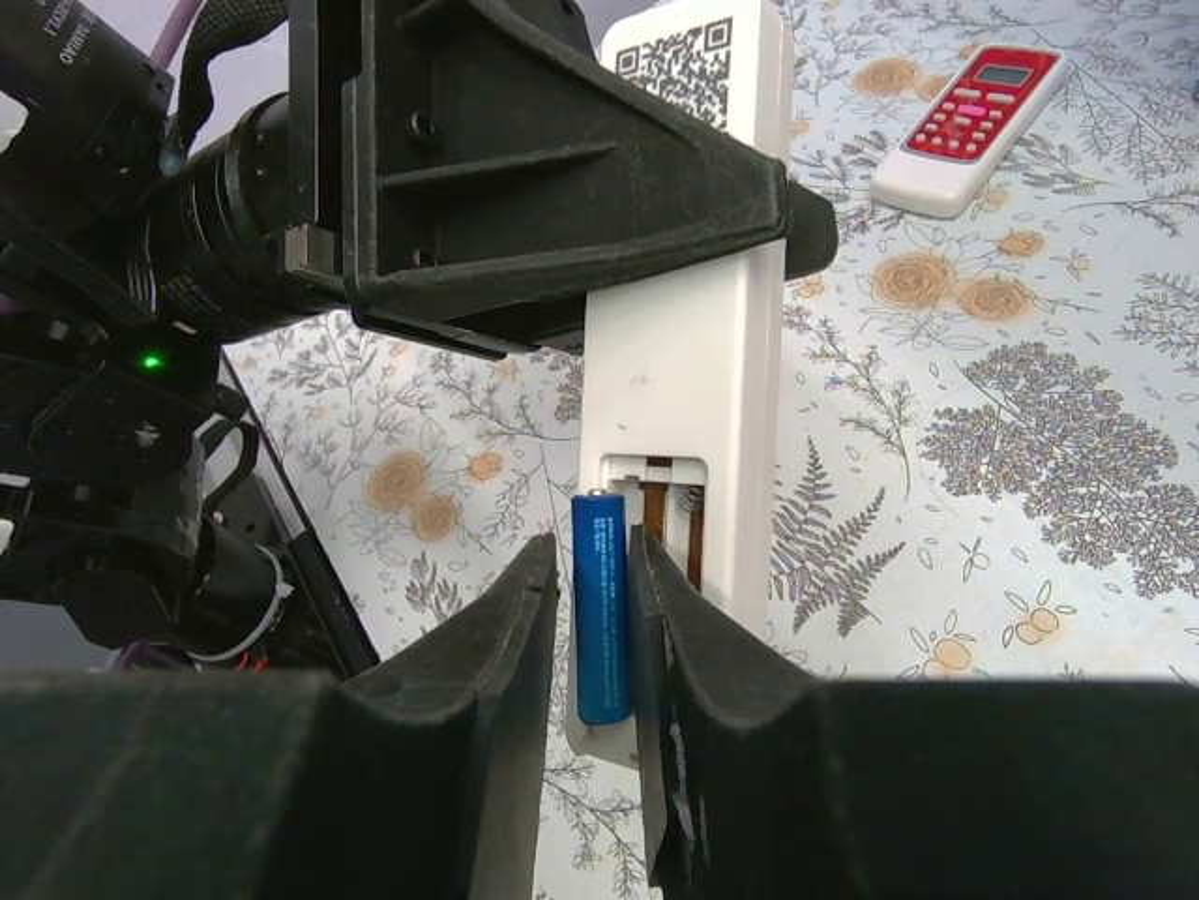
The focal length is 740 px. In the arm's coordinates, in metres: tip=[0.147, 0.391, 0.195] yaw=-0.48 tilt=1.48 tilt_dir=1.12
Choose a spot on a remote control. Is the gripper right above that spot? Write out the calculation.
Remote control: pixel (684, 394)
Going straight down, the gripper lands at: (593, 552)
Gap right in the image ≈ 0.025 m
Gap up in the image ≈ 0.017 m
Image right, in the arm's axes = (cos(yaw), sin(yaw)) = (cos(-0.48), sin(-0.48)) = (0.887, -0.462)
Image up, in the arm's axes = (-sin(yaw), cos(yaw)) = (0.462, 0.887)
Move = gap right × image right + gap up × image up = 0.025 × (0.887, -0.462) + 0.017 × (0.462, 0.887) = (0.030, 0.004) m
Target = tip + move = (0.147, 0.391) + (0.030, 0.004) = (0.177, 0.395) m
Length of the move = √(0.030² + 0.004²) = 0.030 m
Lined up (within 0.02 m)? 0.030 ≥ 0.02, so no
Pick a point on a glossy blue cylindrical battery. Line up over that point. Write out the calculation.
Glossy blue cylindrical battery: pixel (600, 608)
Going straight down, the gripper lands at: (593, 552)
Gap right in the image ≈ 0.005 m
Gap up in the image ≈ -0.016 m
Image right, in the arm's axes = (cos(yaw), sin(yaw)) = (cos(-0.48), sin(-0.48)) = (0.887, -0.462)
Image up, in the arm's axes = (-sin(yaw), cos(yaw)) = (0.462, 0.887)
Move = gap right × image right + gap up × image up = 0.005 × (0.887, -0.462) + (-0.016) × (0.462, 0.887) = (-0.003, -0.017) m
Target = tip + move = (0.147, 0.391) + (-0.003, -0.017) = (0.144, 0.374) m
Length of the move = √((-0.003)² + (-0.017)²) = 0.017 m
Lined up already (within 0.02 m)? 0.017 < 0.02, so yes
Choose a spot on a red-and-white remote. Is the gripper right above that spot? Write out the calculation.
Red-and-white remote: pixel (975, 122)
Going straight down, the gripper lands at: (593, 552)
Gap right in the image ≈ 0.167 m
Gap up in the image ≈ 0.317 m
Image right, in the arm's axes = (cos(yaw), sin(yaw)) = (cos(-0.48), sin(-0.48)) = (0.887, -0.462)
Image up, in the arm's axes = (-sin(yaw), cos(yaw)) = (0.462, 0.887)
Move = gap right × image right + gap up × image up = 0.167 × (0.887, -0.462) + 0.317 × (0.462, 0.887) = (0.295, 0.204) m
Target = tip + move = (0.147, 0.391) + (0.295, 0.204) = (0.442, 0.595) m
Length of the move = √(0.295² + 0.204²) = 0.359 m
Lined up (within 0.02 m)? 0.359 ≥ 0.02, so no
